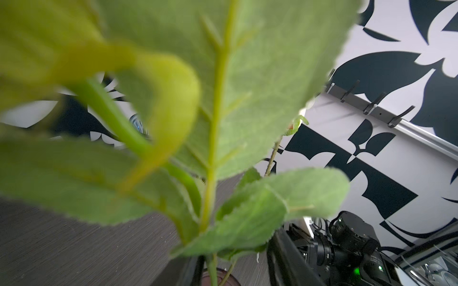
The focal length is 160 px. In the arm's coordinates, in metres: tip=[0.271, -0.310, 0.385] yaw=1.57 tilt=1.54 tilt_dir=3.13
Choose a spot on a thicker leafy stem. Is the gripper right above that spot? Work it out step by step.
Thicker leafy stem: pixel (207, 206)
Spot straight below the gripper: (233, 229)
Error right in the image: about -0.021 m
Error up in the image: about -0.009 m (as if seen from straight overhead; perspective puts the point's pixel above the landing spot)
Image right, in the arm's axes = (cos(yaw), sin(yaw)) = (cos(1.57), sin(1.57)) = (0.001, 1.000)
Image up, in the arm's axes = (-sin(yaw), cos(yaw)) = (-1.000, 0.001)
Move = error right * image right + error up * image up = -0.021 * (0.001, 1.000) + (-0.009) * (-1.000, 0.001) = (0.009, -0.021) m
New position = tip + move = (0.271, -0.310) + (0.009, -0.021) = (0.280, -0.331) m
Length of the move = sqrt(0.009^2 + (-0.021)^2) = 0.023 m
Lined up (within 0.02 m)? 0.023 >= 0.02, so no
